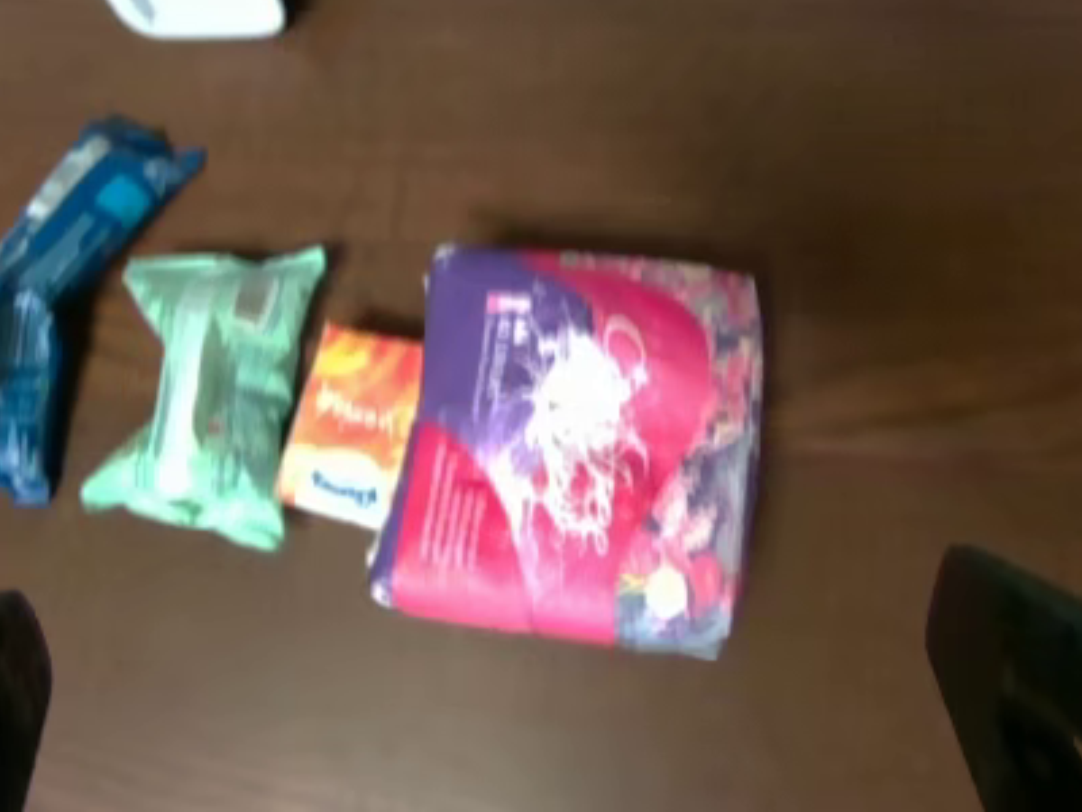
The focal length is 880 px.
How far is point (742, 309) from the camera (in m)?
0.303
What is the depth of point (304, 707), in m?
0.341
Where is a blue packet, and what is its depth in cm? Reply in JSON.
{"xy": [123, 174], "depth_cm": 38.8}
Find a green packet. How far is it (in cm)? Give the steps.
Pixel: (187, 475)
Edges: (180, 526), (221, 255)
Apparent size = √((221 - 180)² + (526 - 255)²) = 274 px
True size ≈ 11.1 cm
Depth = focal length · true size / apparent size = 880 · 11.1 / 274 = 35.6 cm
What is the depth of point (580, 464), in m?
0.290
